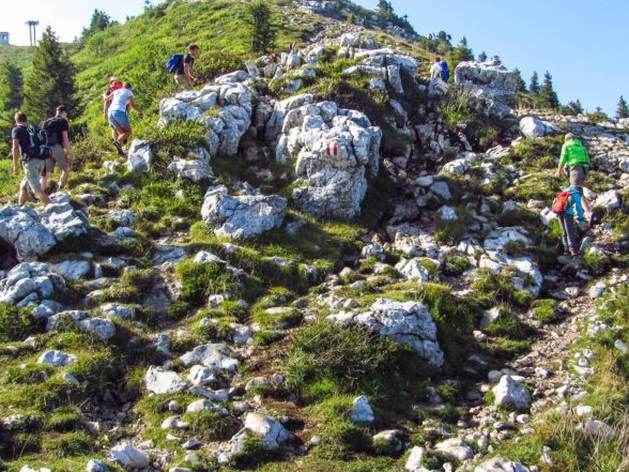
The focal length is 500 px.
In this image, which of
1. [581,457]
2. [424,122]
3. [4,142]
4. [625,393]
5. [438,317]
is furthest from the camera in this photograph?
[4,142]

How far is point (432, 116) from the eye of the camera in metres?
21.6

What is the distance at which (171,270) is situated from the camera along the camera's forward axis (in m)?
12.3

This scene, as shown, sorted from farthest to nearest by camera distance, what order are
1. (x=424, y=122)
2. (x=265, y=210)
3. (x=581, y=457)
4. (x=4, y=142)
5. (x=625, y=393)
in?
(x=4, y=142), (x=424, y=122), (x=265, y=210), (x=625, y=393), (x=581, y=457)

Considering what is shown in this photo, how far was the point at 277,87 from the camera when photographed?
2054 centimetres

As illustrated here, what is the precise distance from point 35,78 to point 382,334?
109 feet

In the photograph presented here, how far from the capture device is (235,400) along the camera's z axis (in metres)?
8.42

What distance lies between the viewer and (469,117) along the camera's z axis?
21.2 metres

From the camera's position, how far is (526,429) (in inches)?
304

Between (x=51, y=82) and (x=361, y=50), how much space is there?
20.8 meters

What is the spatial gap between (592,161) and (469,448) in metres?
15.0

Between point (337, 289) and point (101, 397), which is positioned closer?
point (101, 397)

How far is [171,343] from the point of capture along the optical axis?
9.93 meters

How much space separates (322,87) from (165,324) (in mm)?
12237

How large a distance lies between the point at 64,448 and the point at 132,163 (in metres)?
10.8

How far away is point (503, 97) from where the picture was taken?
24836mm

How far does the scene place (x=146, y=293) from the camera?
11.6 m

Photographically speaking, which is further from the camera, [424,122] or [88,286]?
[424,122]

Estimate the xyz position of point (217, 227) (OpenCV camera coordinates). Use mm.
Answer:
(-2621, -240, 13885)

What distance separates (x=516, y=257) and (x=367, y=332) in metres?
5.89

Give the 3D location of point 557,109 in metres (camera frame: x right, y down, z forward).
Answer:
(12.71, -6.59, 25.36)

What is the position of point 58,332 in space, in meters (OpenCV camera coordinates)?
(-4.76, 1.79, 9.74)

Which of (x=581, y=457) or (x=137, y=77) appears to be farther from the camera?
(x=137, y=77)
